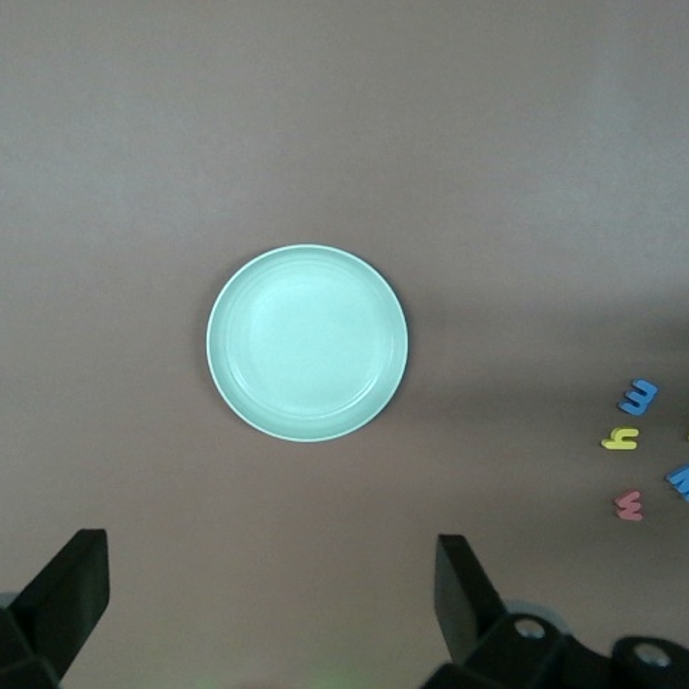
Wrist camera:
<question>Measured side to side, is the green plate at (306, 340) larger than 40 centimeters?</question>
<answer>no</answer>
<question>From where this photo was taken, how far away is the green plate at (306, 340)? A rough figure will do.</question>
<answer>57 centimeters</answer>
